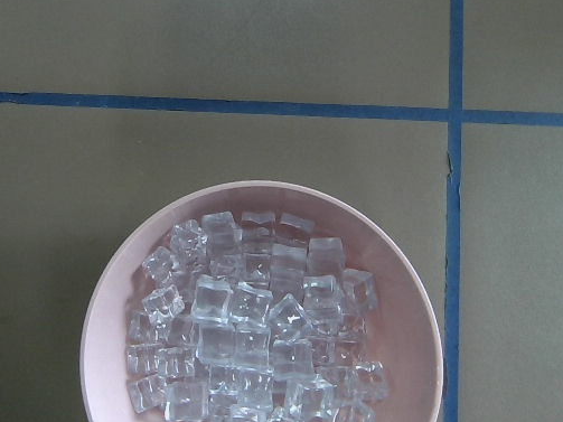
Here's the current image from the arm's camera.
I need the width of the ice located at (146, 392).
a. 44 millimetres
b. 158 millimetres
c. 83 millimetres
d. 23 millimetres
d. 23 millimetres
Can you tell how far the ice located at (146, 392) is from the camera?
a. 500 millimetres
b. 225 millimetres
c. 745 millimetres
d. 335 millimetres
d. 335 millimetres
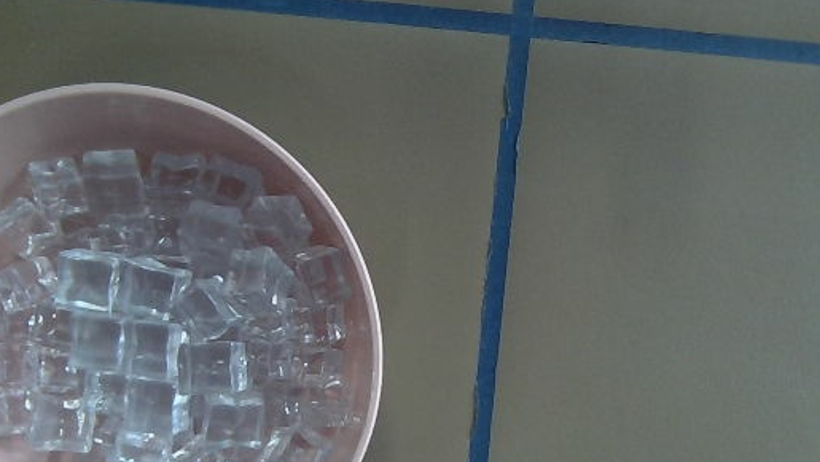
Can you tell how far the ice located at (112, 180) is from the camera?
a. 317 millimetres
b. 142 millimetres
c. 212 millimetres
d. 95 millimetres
a. 317 millimetres
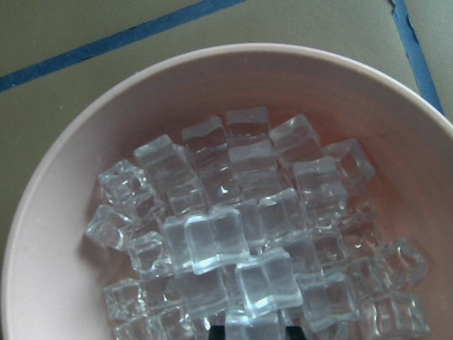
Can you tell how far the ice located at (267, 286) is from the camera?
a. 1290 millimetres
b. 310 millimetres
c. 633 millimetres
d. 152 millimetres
d. 152 millimetres
